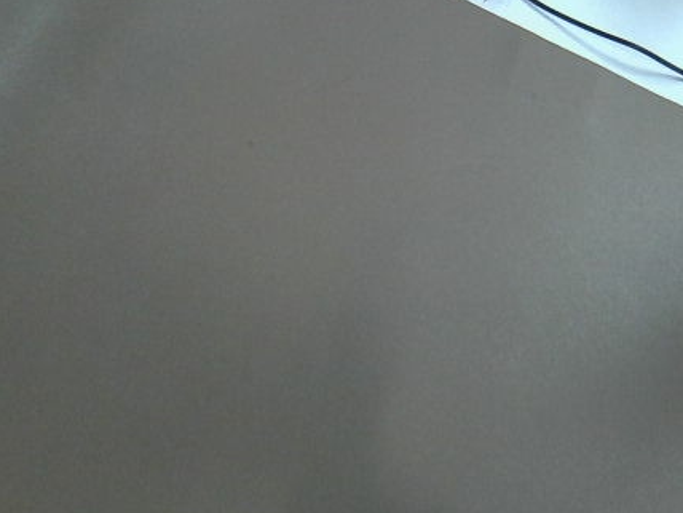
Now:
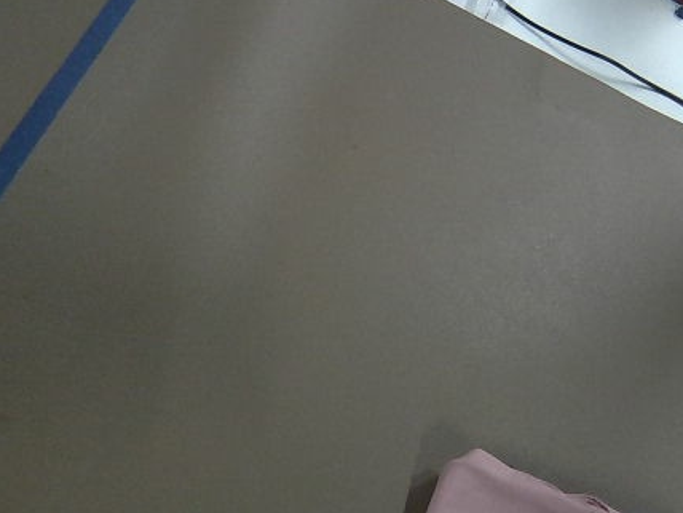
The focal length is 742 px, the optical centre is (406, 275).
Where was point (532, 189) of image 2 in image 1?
[489, 199]
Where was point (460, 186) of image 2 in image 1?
[390, 194]
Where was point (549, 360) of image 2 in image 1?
[492, 426]
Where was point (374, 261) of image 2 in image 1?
[257, 291]
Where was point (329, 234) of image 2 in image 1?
[199, 255]
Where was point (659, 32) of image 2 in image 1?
out of view
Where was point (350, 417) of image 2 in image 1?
[192, 503]
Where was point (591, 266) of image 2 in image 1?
[563, 299]
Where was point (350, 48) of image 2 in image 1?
[261, 24]
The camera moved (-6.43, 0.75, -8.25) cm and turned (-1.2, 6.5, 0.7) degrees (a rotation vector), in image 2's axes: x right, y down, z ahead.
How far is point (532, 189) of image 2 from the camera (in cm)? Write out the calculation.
In image 1: (489, 199)
Lens distortion: small
With the camera's turn undone = (489, 199) rotated by (1.2, -6.5, -0.7) degrees = (404, 183)
Shift in x = 404 - 532 = -128 px
Pixels from centre = 404 - 406 = -2 px
Depth = (focal length · move right - pixels from centre · move ahead) / shift = (742 · (-6.43) - (-2) · (-8.25)) / (-128) = (-4771.06 - 16.5) / (-128) = -4787.56 / (-128) = 37.4 cm
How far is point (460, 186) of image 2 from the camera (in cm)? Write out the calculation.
In image 1: (390, 194)
Lens distortion: small
With the camera's turn undone = (390, 194) rotated by (1.2, -6.5, -0.7) degrees = (304, 178)
Shift in x = 304 - 460 = -156 px
Pixels from centre = 304 - 406 = -102 px
Depth = (focal length · move right - pixels from centre · move ahead) / shift = (742 · (-6.43) - (-102) · (-8.25)) / (-156) = (-4771.06 - 841.5) / (-156) = -5612.56 / (-156) = 36.0 cm
